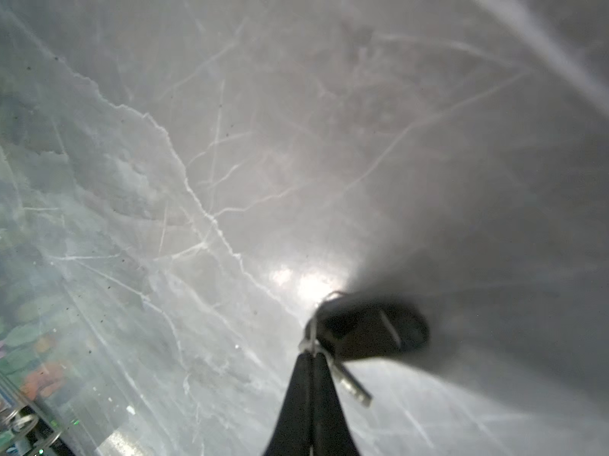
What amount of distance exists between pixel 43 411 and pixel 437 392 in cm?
57.2

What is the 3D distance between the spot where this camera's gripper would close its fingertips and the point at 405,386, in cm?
3.7

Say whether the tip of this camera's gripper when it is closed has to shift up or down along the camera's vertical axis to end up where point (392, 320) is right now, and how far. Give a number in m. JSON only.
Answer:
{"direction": "up", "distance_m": 0.017}

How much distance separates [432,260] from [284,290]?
5.9 centimetres

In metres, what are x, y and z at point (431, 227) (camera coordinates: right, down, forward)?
(0.038, 0.000, 0.076)

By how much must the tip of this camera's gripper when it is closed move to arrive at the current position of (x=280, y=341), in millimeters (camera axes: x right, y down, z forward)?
(-12, 1, 25)

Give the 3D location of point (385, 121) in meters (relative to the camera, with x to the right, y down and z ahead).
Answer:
(0.024, -0.029, 0.073)

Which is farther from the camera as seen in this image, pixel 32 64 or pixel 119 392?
pixel 119 392

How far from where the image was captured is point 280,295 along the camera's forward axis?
112 millimetres

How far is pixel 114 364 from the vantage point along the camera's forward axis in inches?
8.75

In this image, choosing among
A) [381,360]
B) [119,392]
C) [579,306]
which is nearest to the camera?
[579,306]

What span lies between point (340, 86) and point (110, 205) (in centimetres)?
15.1

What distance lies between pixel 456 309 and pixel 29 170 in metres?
0.279

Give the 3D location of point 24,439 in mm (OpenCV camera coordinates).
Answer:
(-434, 305, 419)

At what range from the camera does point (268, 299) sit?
0.380 feet

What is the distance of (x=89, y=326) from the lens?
0.224m

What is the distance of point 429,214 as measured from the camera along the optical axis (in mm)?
75

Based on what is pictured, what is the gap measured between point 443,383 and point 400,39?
102 millimetres

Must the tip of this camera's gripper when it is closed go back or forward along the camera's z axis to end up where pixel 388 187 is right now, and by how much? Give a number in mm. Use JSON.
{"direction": "back", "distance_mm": 17}

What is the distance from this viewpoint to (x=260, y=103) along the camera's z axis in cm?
9.0

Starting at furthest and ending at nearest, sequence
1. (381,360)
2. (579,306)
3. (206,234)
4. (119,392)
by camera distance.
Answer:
(119,392) → (206,234) → (381,360) → (579,306)

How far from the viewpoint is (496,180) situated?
0.214 feet

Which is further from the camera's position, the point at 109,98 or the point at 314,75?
the point at 109,98

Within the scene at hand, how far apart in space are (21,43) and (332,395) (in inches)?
9.23

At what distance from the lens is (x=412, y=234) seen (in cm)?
7.9

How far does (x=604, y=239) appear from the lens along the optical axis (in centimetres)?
5.9

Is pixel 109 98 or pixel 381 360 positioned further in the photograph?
pixel 109 98
